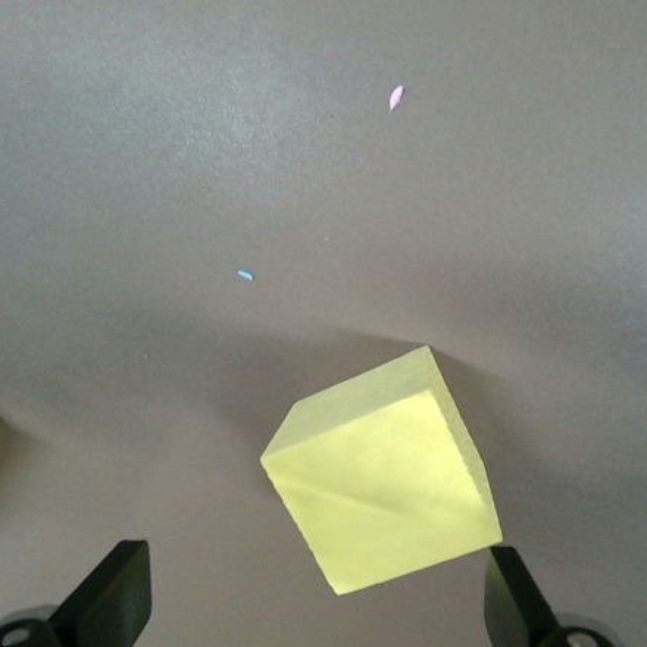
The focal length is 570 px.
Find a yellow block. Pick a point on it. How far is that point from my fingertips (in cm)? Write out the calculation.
Where the fingertips would meet: at (318, 574), depth ~ 16.4 cm
Yellow block: at (374, 463), depth ~ 19.1 cm
Forward = object depth - fingertip depth = 19.1 - 16.4 = 2.7 cm
Right of the fingertips ~ 1.7 cm
Down from the fingertips ~ -2.7 cm
Straight-line distance = sqrt(forward**2 + right**2 + down**2) = sqrt(2.7**2 + 1.7**2 + (-2.7)**2) = 4.2 cm
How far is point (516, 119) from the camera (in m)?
0.21
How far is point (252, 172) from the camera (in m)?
0.23
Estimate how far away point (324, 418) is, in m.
0.21
